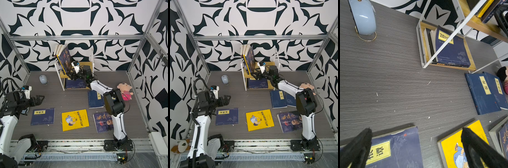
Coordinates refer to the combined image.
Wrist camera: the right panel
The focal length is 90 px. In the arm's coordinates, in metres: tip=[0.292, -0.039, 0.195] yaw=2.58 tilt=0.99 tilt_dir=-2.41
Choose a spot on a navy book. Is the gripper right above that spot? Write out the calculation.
Navy book: pixel (394, 150)
Where the gripper would land: (388, 132)
Error right in the image ≈ 0.019 m
Error up in the image ≈ -0.035 m
Image right, in the arm's axes = (cos(yaw), sin(yaw)) = (cos(2.58), sin(2.58)) = (-0.846, 0.533)
Image up, in the arm's axes = (-sin(yaw), cos(yaw)) = (-0.533, -0.846)
Move = error right * image right + error up * image up = 0.019 * (-0.846, 0.533) + (-0.035) * (-0.533, -0.846) = (0.003, 0.040) m
Target = tip + move = (0.292, -0.039) + (0.003, 0.040) = (0.295, 0.001) m
Distance to move = sqrt(0.003^2 + 0.040^2) = 0.040 m
Lined up (within 0.02 m)? 0.040 >= 0.02, so no
